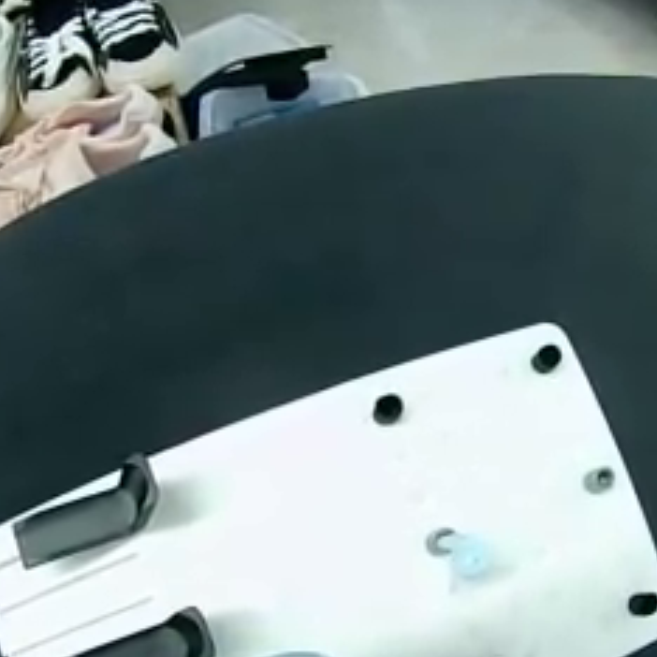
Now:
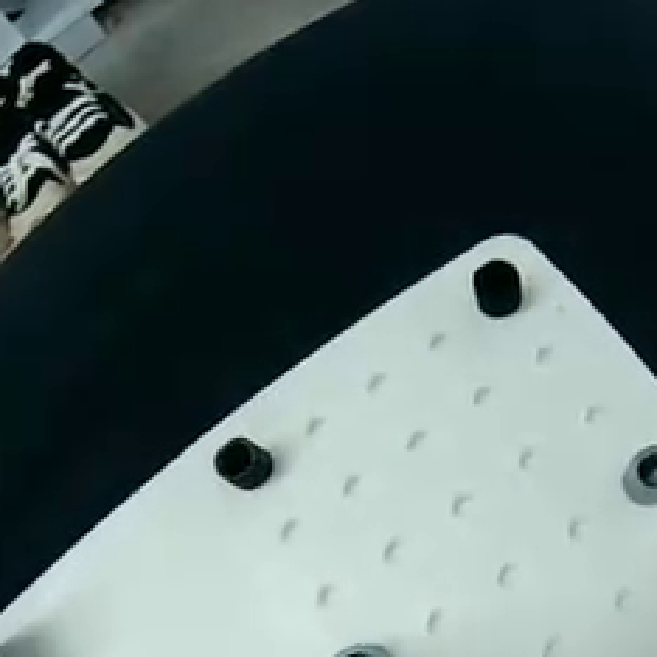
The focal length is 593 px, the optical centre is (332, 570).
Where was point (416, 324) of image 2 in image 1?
[495, 359]
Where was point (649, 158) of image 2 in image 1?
[641, 299]
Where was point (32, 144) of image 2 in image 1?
[76, 28]
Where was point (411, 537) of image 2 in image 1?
[475, 478]
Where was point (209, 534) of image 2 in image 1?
[348, 444]
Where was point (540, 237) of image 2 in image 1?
[571, 333]
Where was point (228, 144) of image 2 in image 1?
[375, 166]
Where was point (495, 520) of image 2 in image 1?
[520, 480]
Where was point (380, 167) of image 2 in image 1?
[483, 240]
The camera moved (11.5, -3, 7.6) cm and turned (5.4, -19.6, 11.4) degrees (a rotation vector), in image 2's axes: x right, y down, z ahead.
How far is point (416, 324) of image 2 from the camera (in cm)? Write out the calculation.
Match in image 1: (495, 359)
Lens distortion: too large to triangulate
Estimated depth ≈ 14.6 cm
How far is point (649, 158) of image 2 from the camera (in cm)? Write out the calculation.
Match in image 1: (641, 299)
Lens distortion: too large to triangulate
Estimated depth ≈ 13.6 cm
